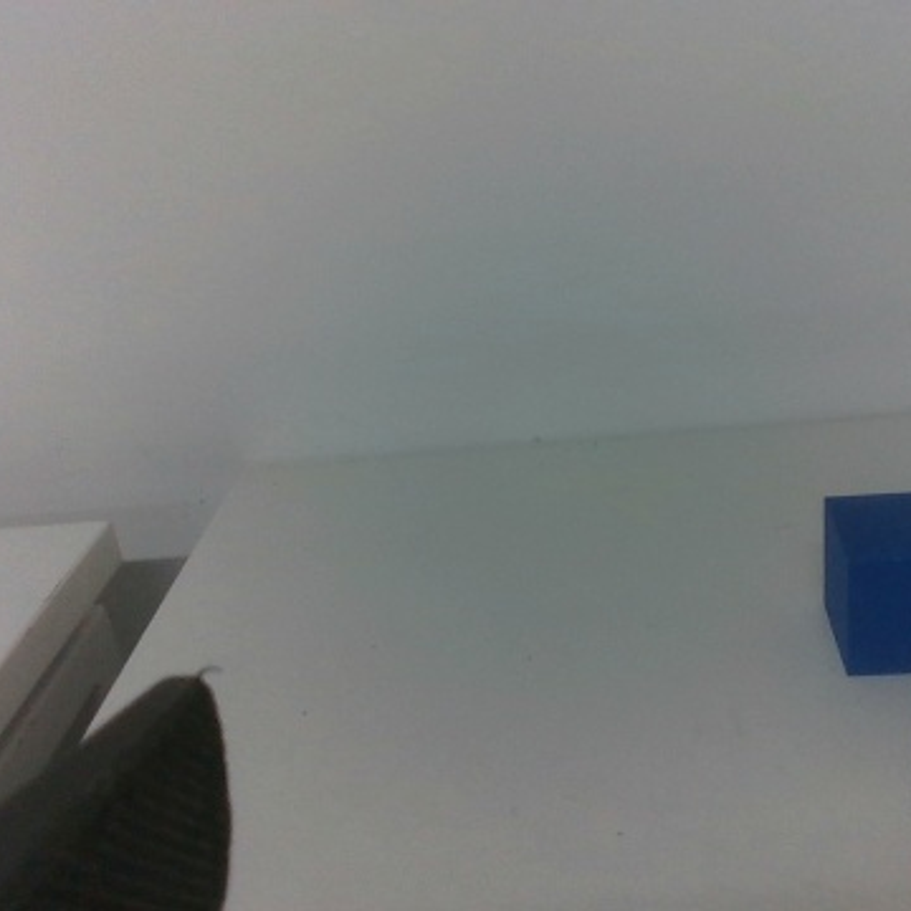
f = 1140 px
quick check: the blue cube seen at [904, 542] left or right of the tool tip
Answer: right
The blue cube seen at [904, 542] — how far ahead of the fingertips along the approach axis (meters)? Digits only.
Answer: 0.267
